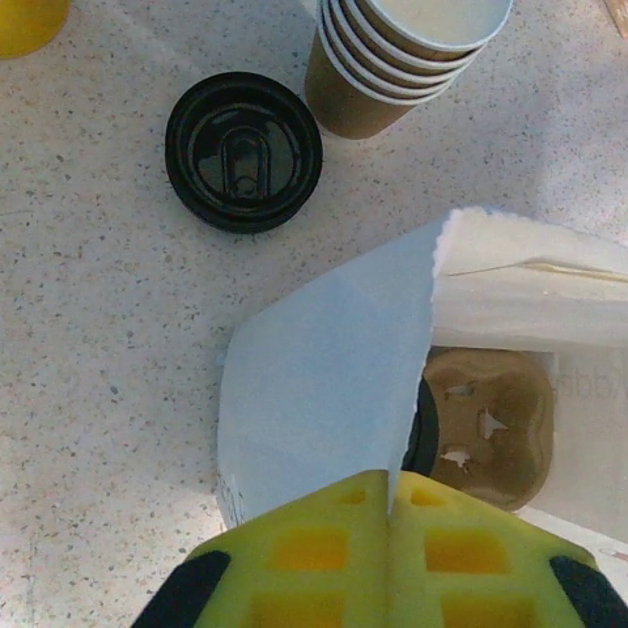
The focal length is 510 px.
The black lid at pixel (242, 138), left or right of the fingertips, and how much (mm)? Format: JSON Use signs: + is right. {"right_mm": -91}
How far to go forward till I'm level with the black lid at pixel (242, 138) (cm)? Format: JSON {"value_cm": 25.9}
